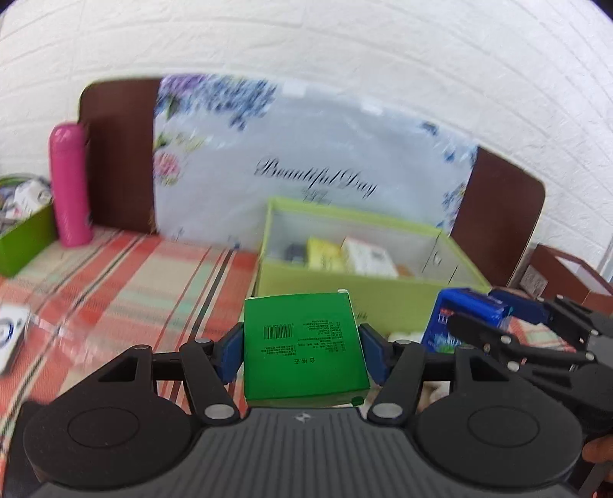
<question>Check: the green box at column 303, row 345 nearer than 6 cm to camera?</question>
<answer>Nope.</answer>
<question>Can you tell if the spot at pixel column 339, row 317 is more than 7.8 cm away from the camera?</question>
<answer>Yep.</answer>
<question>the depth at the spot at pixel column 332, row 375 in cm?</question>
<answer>11.8</answer>
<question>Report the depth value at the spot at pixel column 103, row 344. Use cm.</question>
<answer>22.9</answer>
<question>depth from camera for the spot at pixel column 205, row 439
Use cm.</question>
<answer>5.0</answer>
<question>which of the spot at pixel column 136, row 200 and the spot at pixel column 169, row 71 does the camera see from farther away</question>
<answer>spot at pixel column 136, row 200</answer>
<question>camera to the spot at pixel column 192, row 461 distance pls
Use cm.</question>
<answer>4.3</answer>
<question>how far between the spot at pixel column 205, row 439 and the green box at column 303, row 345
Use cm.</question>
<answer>8.2</answer>
